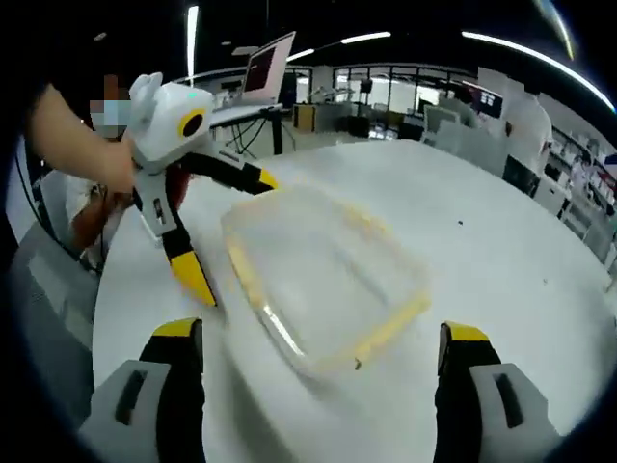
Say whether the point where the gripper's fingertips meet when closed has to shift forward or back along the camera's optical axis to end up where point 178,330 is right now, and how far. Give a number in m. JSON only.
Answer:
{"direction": "back", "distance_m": 0.046}

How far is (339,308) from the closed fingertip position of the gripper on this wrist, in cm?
6.0

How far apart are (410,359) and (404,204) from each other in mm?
273

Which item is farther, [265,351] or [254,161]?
[254,161]

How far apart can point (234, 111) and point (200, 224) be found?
1.479ft

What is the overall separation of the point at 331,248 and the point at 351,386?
162mm

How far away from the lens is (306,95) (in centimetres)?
487.5

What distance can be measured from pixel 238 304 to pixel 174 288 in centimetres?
9.2

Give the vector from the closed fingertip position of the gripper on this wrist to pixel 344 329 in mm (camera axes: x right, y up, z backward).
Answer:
(14, -29, -39)

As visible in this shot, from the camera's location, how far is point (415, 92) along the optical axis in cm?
363.3

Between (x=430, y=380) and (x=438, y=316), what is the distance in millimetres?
69

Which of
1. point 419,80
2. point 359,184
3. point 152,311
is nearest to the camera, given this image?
point 152,311

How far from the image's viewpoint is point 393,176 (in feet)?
1.48

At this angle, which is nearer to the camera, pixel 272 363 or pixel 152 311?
pixel 272 363

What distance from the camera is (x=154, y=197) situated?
13.4cm

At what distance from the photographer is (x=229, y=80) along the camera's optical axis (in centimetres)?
391.3

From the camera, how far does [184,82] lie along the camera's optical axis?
11.501 ft

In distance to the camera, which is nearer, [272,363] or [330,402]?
[330,402]

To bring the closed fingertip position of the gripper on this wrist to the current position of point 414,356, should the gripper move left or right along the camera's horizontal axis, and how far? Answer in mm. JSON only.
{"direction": "right", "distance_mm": 73}

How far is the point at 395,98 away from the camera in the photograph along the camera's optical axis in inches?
156.14

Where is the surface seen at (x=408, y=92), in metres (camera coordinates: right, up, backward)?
(2.246, 3.502, -3.741)

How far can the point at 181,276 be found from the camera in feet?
0.44

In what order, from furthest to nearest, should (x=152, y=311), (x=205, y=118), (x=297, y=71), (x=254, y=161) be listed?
(x=297, y=71) > (x=254, y=161) > (x=152, y=311) > (x=205, y=118)

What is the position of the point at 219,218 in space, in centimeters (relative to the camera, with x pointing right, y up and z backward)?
(-15.9, 2.7, -30.8)

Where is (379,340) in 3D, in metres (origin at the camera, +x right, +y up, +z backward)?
(0.032, -0.055, -0.092)

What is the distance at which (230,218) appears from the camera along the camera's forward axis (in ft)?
0.61

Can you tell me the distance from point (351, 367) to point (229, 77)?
613.6 cm
